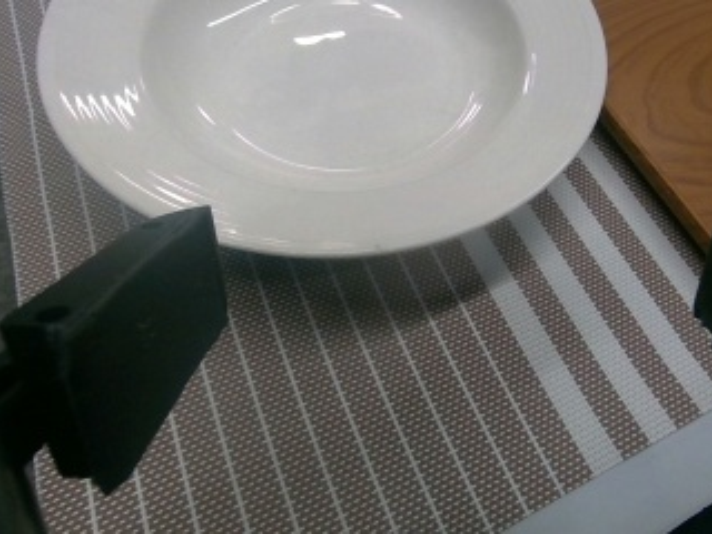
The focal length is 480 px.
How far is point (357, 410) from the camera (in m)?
0.156
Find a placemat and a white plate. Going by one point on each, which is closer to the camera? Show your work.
Placemat: at (430, 383), depth ≈ 16.2 cm
White plate: at (361, 121), depth ≈ 20.3 cm
Compare the depths: 16.2 < 20.3
Answer: placemat
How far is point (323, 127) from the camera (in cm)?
20.0
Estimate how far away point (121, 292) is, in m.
0.062
